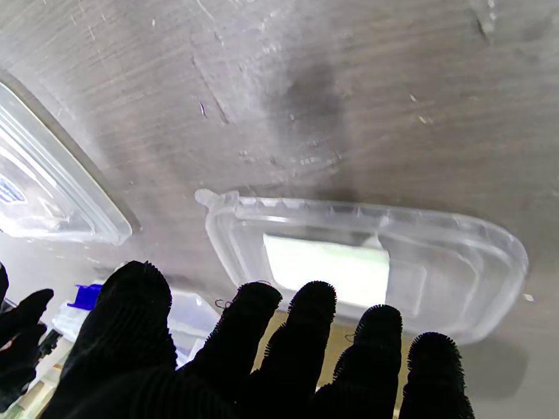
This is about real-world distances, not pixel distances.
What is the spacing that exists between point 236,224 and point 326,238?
0.059 meters

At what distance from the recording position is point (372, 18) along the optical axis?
10.4cm

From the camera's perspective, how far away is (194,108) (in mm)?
151

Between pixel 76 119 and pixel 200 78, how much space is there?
9.9 centimetres

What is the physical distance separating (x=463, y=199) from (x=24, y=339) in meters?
0.290

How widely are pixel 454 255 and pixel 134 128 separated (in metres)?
0.181

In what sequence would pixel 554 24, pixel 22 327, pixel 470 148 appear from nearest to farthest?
1. pixel 554 24
2. pixel 470 148
3. pixel 22 327

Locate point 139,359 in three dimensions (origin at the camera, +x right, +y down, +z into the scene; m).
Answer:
(-0.031, 0.033, 0.066)

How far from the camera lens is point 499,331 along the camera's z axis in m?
0.196

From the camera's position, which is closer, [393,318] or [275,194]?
[393,318]

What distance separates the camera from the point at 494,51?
0.101 metres

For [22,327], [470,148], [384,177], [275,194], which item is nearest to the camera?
[470,148]

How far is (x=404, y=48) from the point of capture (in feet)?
0.353

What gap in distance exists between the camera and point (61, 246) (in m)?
0.357

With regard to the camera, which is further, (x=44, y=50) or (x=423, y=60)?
(x=44, y=50)

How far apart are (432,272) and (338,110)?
106 millimetres

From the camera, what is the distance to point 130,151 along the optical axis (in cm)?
18.9

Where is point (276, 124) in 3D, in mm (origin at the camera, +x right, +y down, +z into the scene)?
(-2, -37, 143)

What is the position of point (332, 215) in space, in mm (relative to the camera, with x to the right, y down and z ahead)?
(28, 3, 173)

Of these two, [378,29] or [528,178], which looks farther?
[528,178]

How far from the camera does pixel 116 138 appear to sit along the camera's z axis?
0.185m

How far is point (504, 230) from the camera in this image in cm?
14.6
